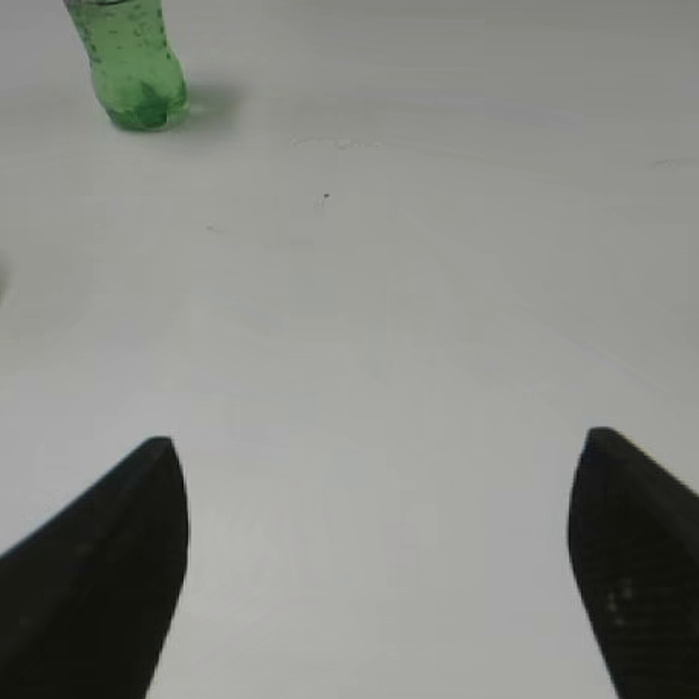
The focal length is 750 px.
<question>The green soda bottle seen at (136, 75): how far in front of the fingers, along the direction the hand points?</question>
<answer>Looks like 41.2 cm.</answer>
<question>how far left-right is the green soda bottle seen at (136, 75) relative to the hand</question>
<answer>Should be 14.9 cm to the left.</answer>
